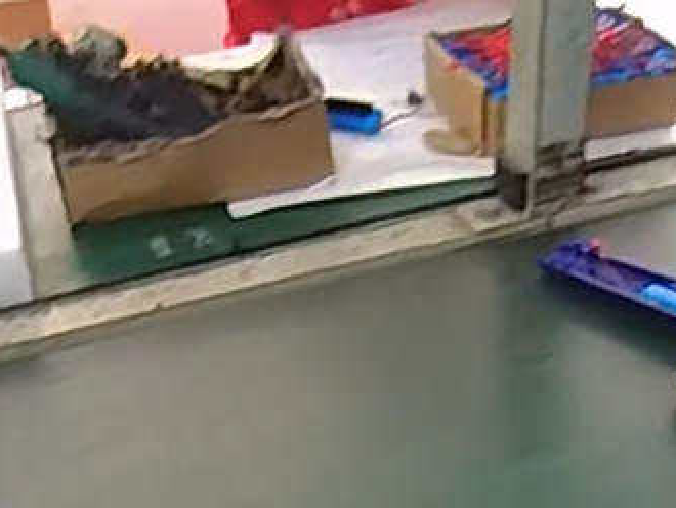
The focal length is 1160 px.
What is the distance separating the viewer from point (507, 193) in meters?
0.851

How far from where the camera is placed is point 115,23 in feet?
8.307

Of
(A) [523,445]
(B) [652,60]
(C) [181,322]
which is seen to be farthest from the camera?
(B) [652,60]

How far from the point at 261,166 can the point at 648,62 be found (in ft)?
1.022

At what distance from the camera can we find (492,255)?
0.823m

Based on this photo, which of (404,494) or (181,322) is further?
(181,322)

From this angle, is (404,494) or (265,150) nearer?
(404,494)

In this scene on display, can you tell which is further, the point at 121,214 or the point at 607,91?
the point at 607,91

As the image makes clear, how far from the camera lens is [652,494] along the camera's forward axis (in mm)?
634

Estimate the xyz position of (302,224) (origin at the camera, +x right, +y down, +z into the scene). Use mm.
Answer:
(-26, -21, 839)

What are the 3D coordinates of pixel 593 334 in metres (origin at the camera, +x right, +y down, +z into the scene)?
(0.159, 0.051, 0.748)

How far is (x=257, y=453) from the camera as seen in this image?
63.2 cm

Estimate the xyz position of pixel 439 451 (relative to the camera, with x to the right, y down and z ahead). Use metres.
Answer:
(0.056, 0.109, 0.647)

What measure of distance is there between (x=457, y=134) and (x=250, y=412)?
36.5 centimetres

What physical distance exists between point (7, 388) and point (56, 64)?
28.1 centimetres

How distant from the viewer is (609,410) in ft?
2.263

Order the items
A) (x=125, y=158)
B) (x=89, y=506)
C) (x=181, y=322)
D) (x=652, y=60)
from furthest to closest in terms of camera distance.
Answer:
(x=652, y=60) → (x=125, y=158) → (x=181, y=322) → (x=89, y=506)

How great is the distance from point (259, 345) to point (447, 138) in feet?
0.979

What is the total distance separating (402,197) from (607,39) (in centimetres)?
21.4

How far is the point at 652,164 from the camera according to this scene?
2.995 feet

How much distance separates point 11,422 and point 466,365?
27.9cm

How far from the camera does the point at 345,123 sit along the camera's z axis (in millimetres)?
953

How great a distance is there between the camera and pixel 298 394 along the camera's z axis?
2.207 ft
